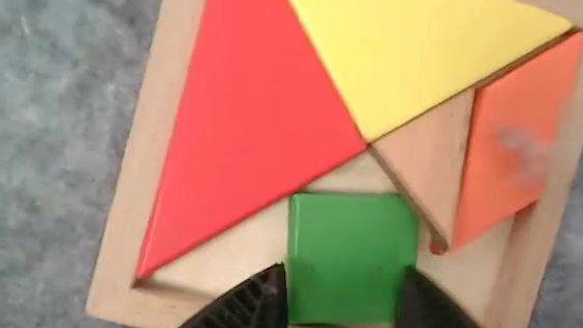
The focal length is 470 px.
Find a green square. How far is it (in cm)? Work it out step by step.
Location: (352, 257)
Endpoints: (351, 324), (352, 193)
Size in the image = √((352 - 351)² + (324 - 193)²) = 131 px
Real size ≈ 3.7 cm
Depth = focal length × real size / size in the image = 470 × 3.7 / 131 = 13.3 cm
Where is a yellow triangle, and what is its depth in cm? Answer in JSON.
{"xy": [409, 29], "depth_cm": 12.9}
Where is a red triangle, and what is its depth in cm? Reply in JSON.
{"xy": [243, 132], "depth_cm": 12.6}
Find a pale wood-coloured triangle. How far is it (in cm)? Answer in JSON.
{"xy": [425, 170], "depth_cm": 13.1}
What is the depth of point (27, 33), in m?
0.123
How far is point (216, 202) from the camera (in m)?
0.127
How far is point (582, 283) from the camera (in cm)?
15.3
